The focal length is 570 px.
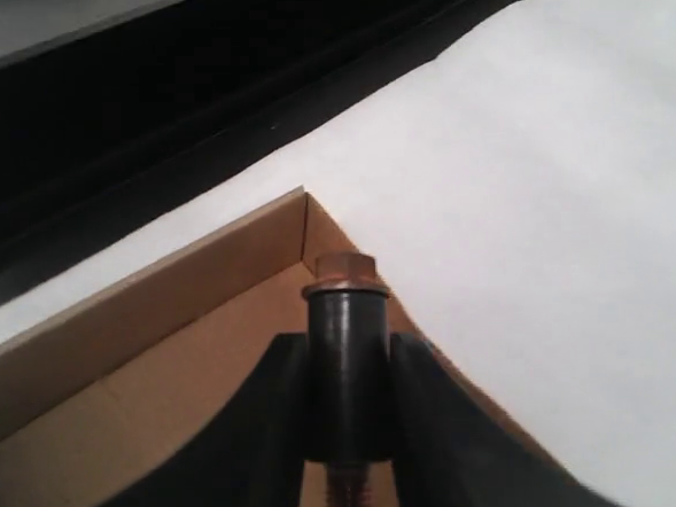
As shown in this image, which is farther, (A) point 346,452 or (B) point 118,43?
(B) point 118,43

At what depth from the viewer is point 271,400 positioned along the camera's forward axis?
0.292 ft

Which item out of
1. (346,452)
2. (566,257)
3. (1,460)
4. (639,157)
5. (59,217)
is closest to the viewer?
(346,452)

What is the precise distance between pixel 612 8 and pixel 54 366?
0.41 m

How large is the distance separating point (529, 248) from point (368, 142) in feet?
0.32

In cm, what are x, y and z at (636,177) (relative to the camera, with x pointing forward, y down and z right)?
(31.2, -4.2, 16.4)

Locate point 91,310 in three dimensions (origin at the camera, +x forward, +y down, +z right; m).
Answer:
(0.187, 0.018, -0.080)

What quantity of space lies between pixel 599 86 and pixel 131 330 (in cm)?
30.5

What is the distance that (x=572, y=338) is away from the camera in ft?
0.83

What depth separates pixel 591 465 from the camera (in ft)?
0.74

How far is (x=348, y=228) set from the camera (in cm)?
26.9

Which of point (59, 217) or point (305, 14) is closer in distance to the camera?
point (59, 217)

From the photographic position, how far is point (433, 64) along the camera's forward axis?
0.34 meters

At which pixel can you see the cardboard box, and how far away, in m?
[147,319], 0.212 m

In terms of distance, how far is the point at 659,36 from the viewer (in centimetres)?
38.5

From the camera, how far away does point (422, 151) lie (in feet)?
0.99

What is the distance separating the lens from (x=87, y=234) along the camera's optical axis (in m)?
0.25

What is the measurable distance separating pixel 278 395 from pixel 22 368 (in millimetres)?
133
